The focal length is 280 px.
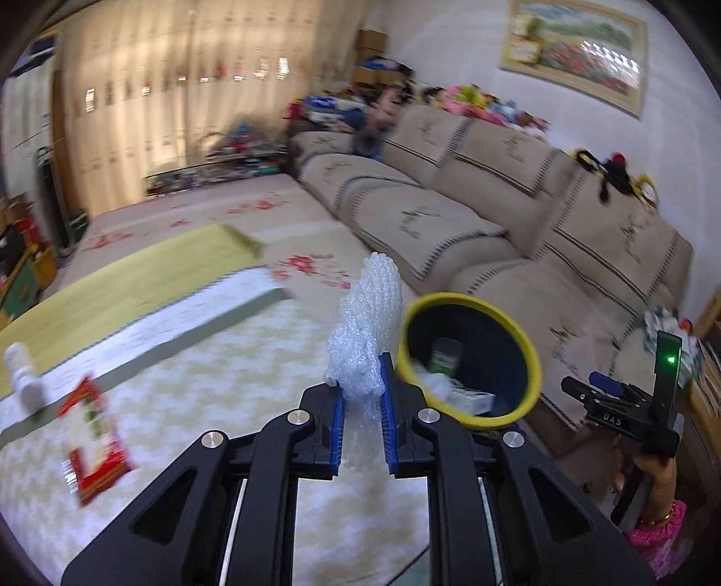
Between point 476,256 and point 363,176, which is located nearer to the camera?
point 476,256

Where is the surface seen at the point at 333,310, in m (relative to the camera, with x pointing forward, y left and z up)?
(1.055, 0.092, -0.050)

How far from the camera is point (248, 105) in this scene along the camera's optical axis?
2.01 meters

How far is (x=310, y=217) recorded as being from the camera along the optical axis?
1.63 m

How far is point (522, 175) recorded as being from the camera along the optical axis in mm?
1151

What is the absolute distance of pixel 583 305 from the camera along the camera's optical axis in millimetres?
829

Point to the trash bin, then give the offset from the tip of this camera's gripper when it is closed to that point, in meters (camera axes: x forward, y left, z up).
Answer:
[534, 356], offset (0.229, -0.274, -0.057)

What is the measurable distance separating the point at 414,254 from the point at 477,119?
1135mm

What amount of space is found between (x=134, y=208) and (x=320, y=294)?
1.86 meters

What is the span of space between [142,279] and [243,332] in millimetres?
173

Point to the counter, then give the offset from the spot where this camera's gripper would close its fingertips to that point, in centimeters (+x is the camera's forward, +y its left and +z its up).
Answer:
(216, 406), offset (7.3, 12.1, -5.9)

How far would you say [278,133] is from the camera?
2.30m

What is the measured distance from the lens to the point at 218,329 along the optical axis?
0.867ft

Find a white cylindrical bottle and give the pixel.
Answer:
(25, 374)

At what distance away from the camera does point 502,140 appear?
1.22 meters

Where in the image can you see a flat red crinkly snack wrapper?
(93, 433)

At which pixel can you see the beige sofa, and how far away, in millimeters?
[496,226], 1238 millimeters

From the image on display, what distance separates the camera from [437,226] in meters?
1.08

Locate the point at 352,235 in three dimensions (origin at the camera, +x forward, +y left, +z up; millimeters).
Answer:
(1520, 29, 349)

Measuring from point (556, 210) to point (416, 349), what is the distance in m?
1.18

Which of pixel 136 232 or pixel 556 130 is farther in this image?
pixel 136 232

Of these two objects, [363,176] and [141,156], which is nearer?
[363,176]
